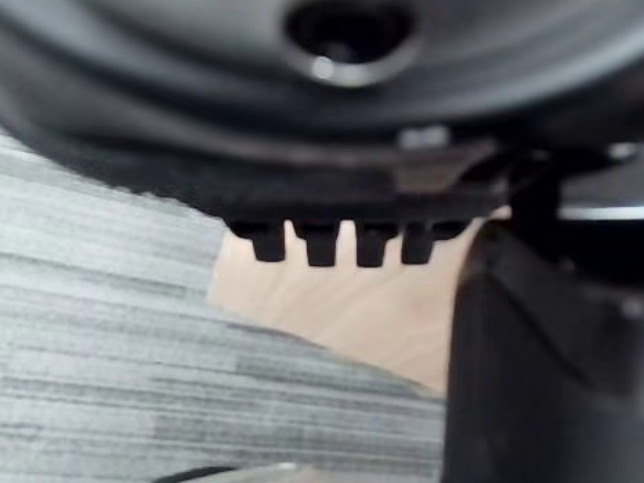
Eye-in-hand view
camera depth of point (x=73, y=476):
16.6 inches
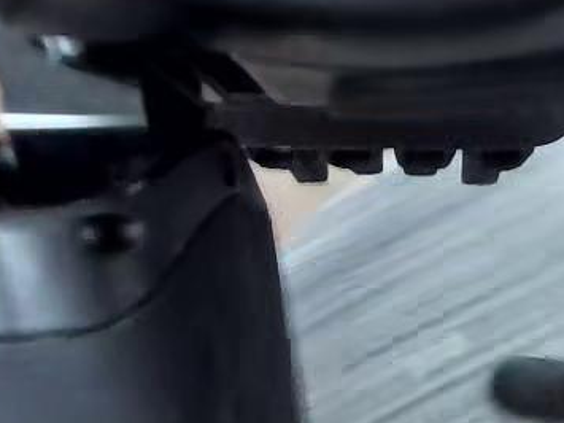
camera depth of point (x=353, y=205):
28.0 inches
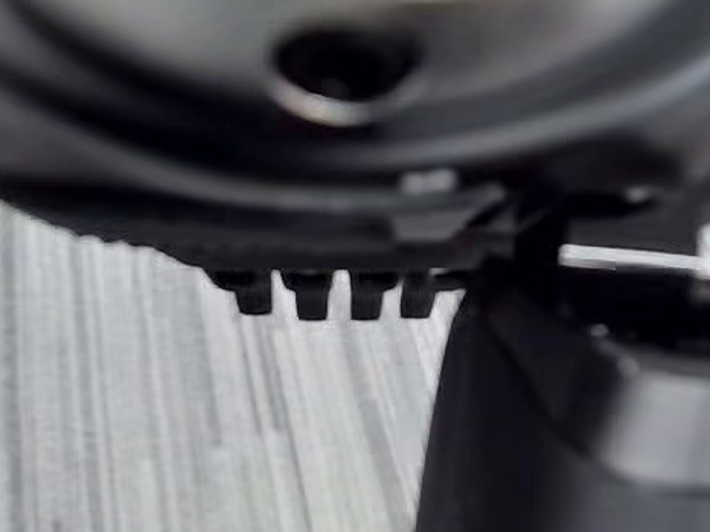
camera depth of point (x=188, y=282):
25.1 inches
